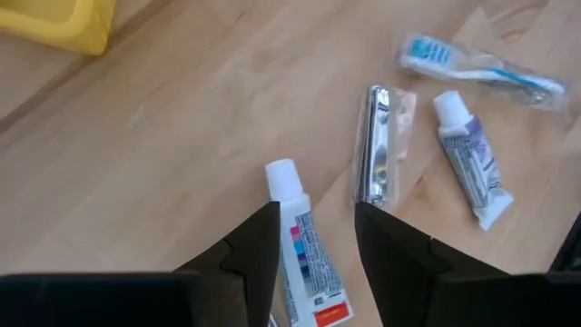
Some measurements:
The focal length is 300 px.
Input: After a left-right flip of the picture, where would the wrapped blue toothbrush at x=477, y=67 sit relative to the wrapped nail clipper at x=374, y=144: right or left?
Output: left
Input: To crop away whatever lies beyond the purple-printed tube at x=467, y=159, on the side opposite the wrapped nail clipper at x=374, y=144, which edge of the image would you trim, left or right?
Output: right
Input: In a y-up frame laid over the photo, is the y component of the offset vector from the wrapped nail clipper at x=374, y=144 toward the wrapped blue toothbrush at x=477, y=67 negative or positive?
Output: positive
Input: If someone blew on the purple-printed tube at x=467, y=159 from the side facing away from the middle of the photo, which way would it drift in the image, left or right?
Output: left
Input: If the photo is cropped starting at the lower edge, would the purple-printed tube at x=467, y=159 be removed before the wrapped blue toothbrush at x=477, y=67?
Output: yes
